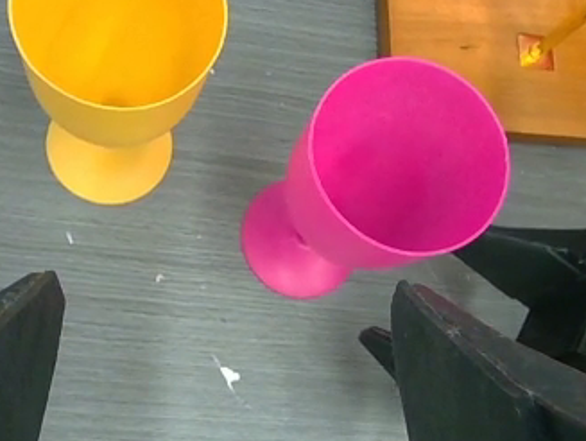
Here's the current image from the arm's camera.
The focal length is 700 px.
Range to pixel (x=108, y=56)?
About 34.9 cm.

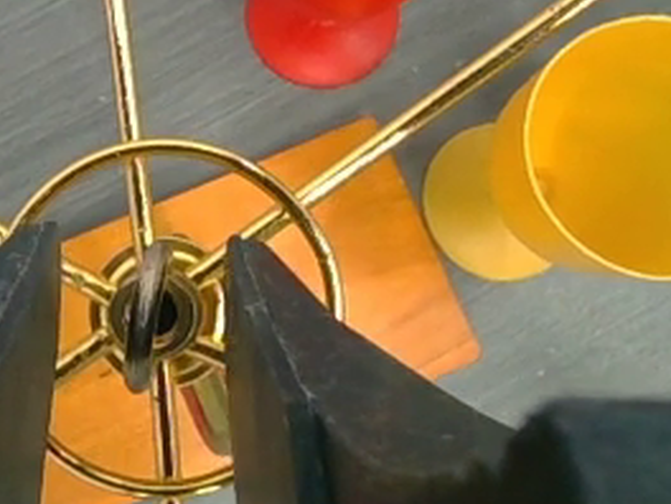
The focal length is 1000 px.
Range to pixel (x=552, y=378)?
About 49.3 cm.

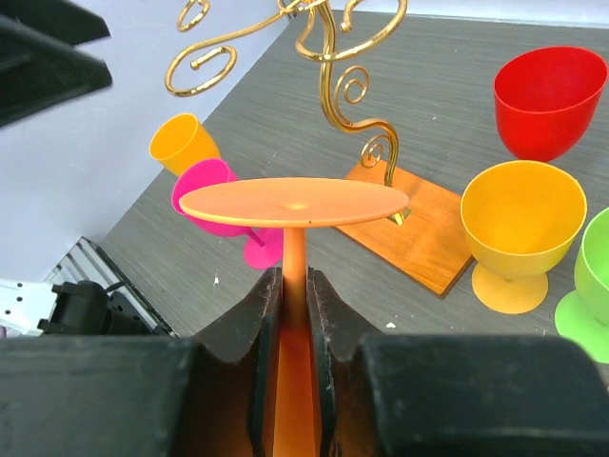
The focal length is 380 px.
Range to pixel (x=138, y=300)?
About 63.5 cm.

